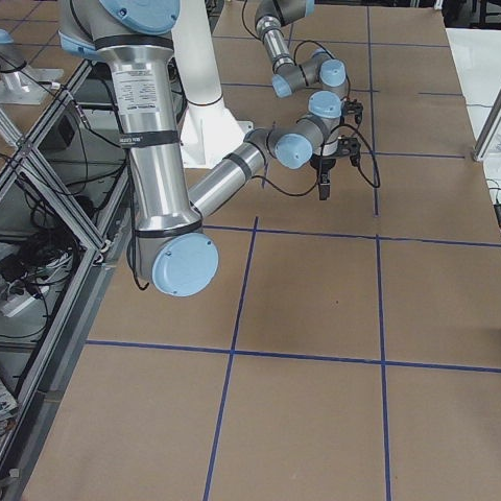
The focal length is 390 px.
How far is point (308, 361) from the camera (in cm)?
100.7
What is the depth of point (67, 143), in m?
2.54
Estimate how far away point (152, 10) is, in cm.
55.0
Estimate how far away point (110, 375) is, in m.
0.99
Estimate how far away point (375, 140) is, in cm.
150.8
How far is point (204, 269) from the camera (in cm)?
69.0
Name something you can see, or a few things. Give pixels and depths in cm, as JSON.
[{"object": "white power strip", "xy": [14, 306], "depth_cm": 187.1}]
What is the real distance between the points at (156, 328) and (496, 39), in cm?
231.9
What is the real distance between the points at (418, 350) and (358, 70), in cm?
132.8
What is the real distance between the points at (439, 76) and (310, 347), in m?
1.41
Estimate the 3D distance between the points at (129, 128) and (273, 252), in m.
0.66
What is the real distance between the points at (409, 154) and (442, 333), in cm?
71.3
